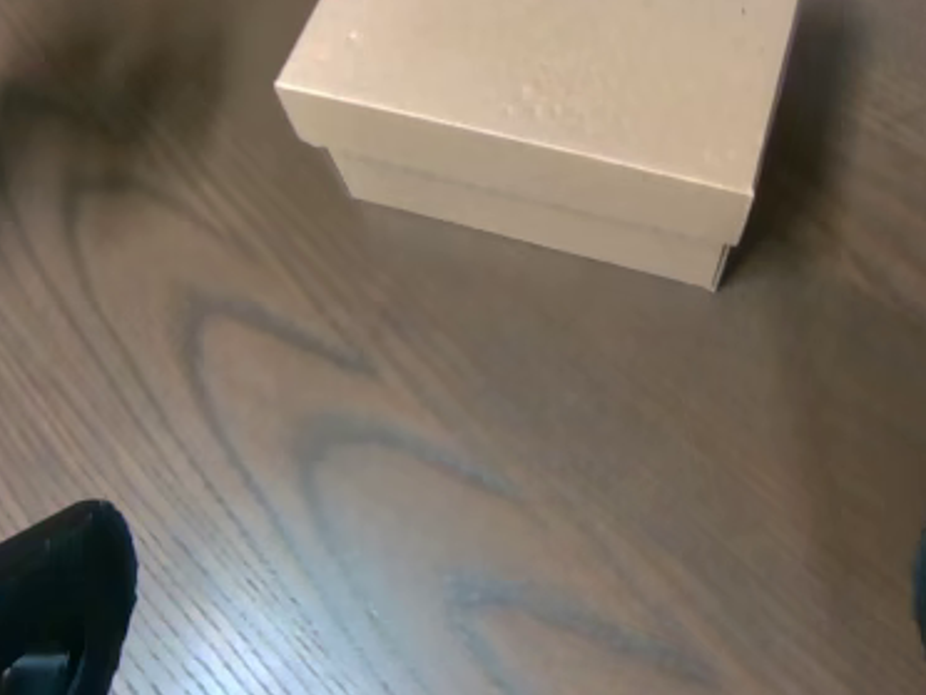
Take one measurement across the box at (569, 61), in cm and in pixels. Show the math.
Physical size ~ 19.0 cm
Opposite edges: (319, 1), (772, 111)
Apparent size = sqrt((772 - 319)**2 + (111 - 1)**2) = 466 px
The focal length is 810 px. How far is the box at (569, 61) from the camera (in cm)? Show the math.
Depth = focal length * physical size / apparent size = 810 * 19.0 / 466 = 33.0 cm
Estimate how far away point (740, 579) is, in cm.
33.4
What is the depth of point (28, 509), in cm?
37.4
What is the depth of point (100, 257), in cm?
42.5
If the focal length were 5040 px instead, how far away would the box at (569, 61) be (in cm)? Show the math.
Depth = focal length * physical size / apparent size = 5040 * 19.0 / 466 = 205.5 cm
